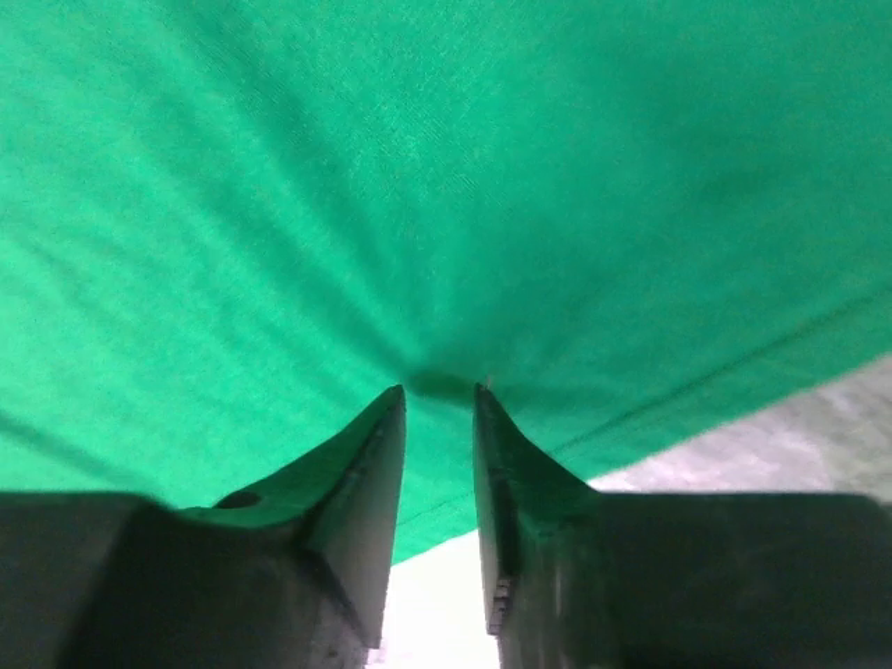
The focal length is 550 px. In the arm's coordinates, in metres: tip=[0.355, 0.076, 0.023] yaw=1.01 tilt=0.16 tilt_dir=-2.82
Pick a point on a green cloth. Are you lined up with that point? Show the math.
Green cloth: pixel (280, 209)
Going straight down, the gripper lands at: (443, 371)
Error right in the picture ~ -0.037 m
Error up in the picture ~ 0.050 m
Picture right, in the arm's axes = (cos(yaw), sin(yaw)) = (cos(1.01), sin(1.01)) = (0.532, 0.847)
Picture up, in the arm's axes = (-sin(yaw), cos(yaw)) = (-0.847, 0.532)
Move = error right * picture right + error up * picture up = -0.037 * (0.532, 0.847) + 0.050 * (-0.847, 0.532) = (-0.062, -0.005) m
Goal = tip + move = (0.355, 0.076) + (-0.062, -0.005) = (0.293, 0.071) m
Distance to move = sqrt((-0.062)**2 + (-0.005)**2) = 0.062 m
Lined up (within 0.02 m)? 0.062 >= 0.02, so no
